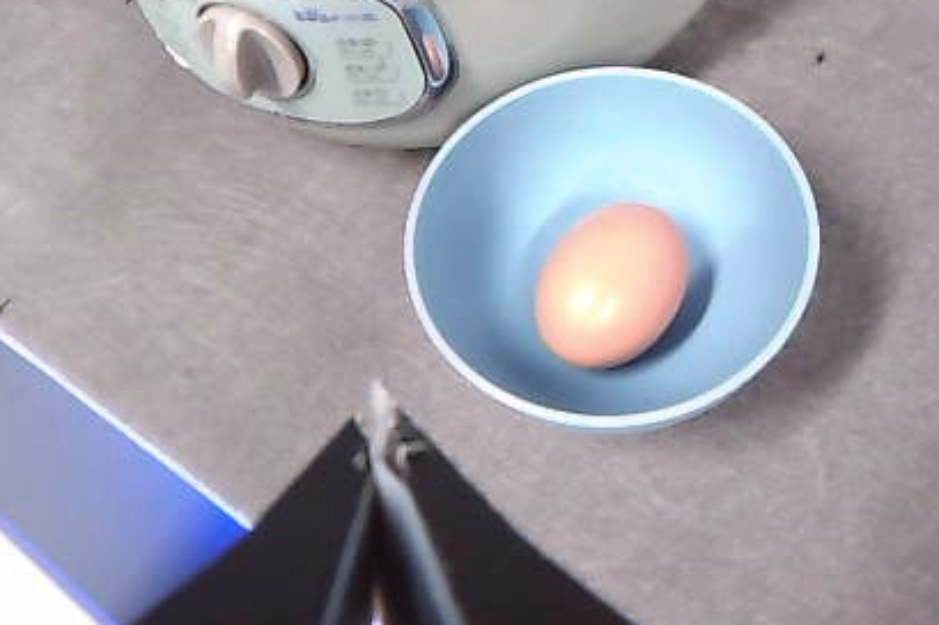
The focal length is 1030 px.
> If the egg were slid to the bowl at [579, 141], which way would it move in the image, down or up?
up
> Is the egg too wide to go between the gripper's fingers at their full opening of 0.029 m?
yes
